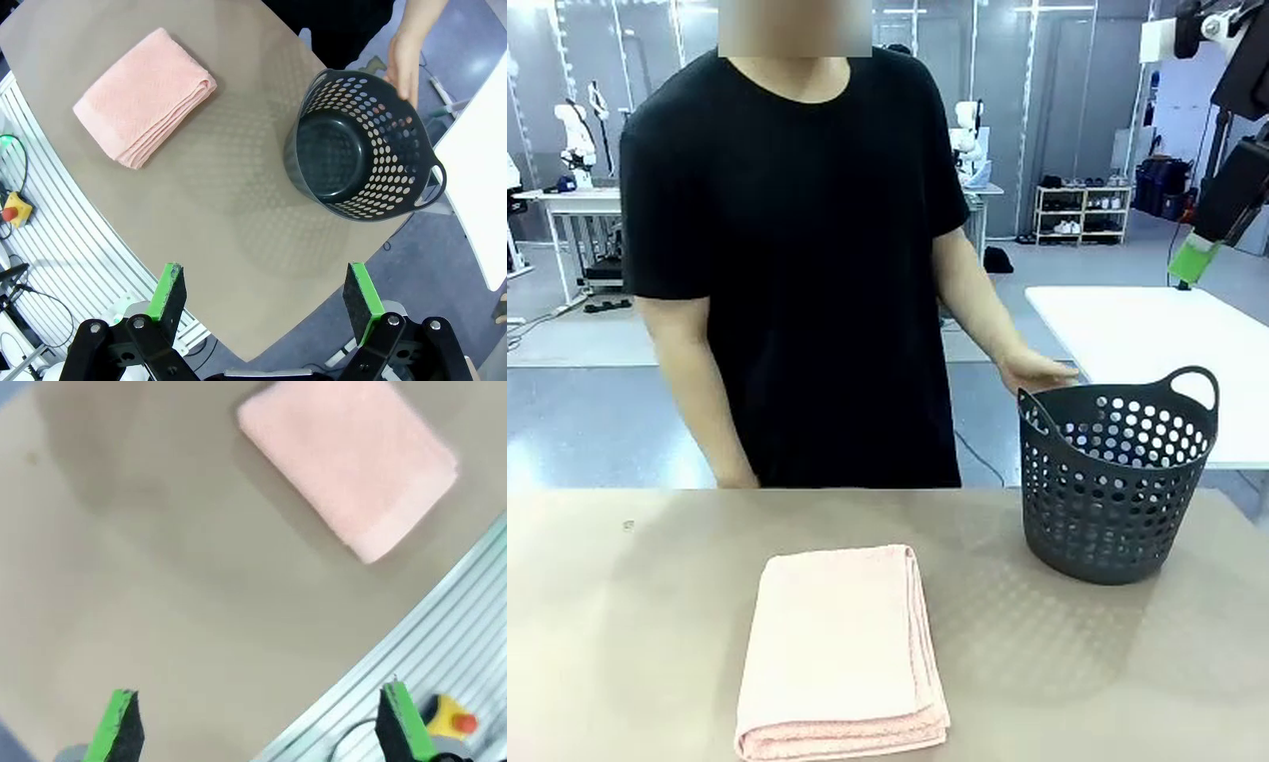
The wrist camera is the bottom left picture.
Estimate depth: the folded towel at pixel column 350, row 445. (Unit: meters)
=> It's 0.517 meters away.
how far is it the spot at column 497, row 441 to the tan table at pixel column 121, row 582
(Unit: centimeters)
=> About 63.0 centimeters.
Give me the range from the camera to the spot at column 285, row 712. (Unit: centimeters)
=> 54.7 centimeters or so.
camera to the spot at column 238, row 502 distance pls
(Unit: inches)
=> Looks like 21.6 inches.
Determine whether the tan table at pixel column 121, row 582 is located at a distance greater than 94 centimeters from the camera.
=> No.
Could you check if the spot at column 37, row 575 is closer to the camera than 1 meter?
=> Yes.
